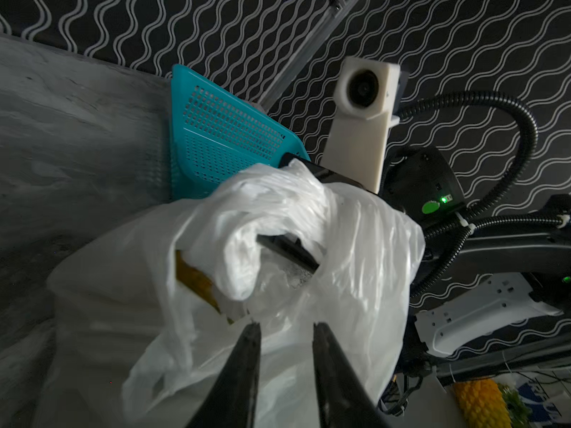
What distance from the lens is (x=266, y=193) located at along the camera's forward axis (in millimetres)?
108

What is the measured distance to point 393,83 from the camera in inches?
6.15

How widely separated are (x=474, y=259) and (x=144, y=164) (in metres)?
0.475

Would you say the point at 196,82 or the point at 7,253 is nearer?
the point at 7,253

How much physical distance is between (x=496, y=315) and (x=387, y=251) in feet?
1.252

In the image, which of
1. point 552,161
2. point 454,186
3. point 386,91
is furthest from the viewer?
point 552,161

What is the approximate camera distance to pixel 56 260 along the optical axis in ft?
0.850

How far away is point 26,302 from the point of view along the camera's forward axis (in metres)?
0.229

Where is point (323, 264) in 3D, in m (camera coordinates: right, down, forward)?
(0.018, 0.022, 0.116)

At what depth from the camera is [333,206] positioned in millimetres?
128

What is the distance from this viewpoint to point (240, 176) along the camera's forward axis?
0.344 feet

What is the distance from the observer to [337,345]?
8.0 cm

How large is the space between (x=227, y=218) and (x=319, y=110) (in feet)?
2.640

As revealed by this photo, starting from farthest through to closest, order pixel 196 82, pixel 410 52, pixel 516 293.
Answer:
pixel 410 52
pixel 196 82
pixel 516 293

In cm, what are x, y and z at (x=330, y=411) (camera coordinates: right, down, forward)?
(1.1, 4.5, 6.0)

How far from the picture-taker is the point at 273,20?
62.6 cm

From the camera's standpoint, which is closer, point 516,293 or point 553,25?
point 516,293

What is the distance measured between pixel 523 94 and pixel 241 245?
76.0 cm

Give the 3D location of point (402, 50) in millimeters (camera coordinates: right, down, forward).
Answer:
(329, -432, 651)

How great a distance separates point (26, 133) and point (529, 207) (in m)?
0.948

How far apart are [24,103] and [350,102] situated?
0.417 m

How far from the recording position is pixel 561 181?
1.727 feet

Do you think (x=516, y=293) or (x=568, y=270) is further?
(x=516, y=293)
